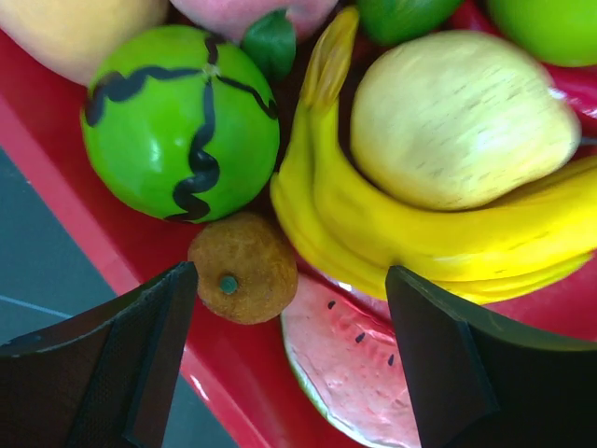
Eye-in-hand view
camera range to the surface at (216, 170) ... 13.8 centimeters.
sensor-to-watermelon slice located at (349, 374) distance ... 20.1 centimeters.
nearest pick (the surface at (300, 215), the surface at (490, 429)) ... The surface at (490, 429).
nearer of the surface at (430, 127) and the surface at (469, 330) ... The surface at (469, 330).
viewer distance to the surface at (362, 202) ... 14.9 centimeters.
straight-line distance the watermelon slice located at (349, 374) to the surface at (362, 202) ... 10.6 centimeters.
lens-to-surface at (126, 255) distance ... 15.2 centimeters.
